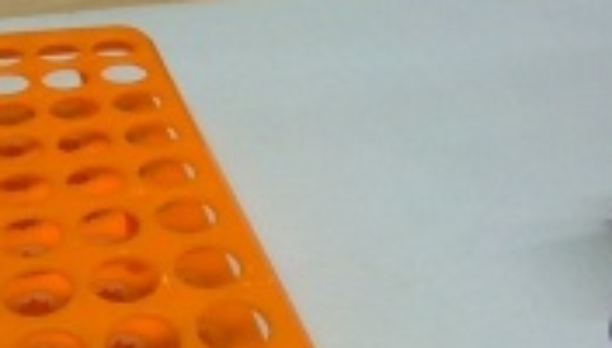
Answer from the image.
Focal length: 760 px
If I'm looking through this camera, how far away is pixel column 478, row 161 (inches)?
13.9 in
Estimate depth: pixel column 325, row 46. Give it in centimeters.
43.4 cm
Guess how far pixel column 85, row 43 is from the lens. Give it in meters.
0.302 m
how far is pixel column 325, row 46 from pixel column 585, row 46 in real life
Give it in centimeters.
15.5 cm
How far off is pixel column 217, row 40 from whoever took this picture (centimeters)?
42.4 cm
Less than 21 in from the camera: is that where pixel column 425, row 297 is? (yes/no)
yes
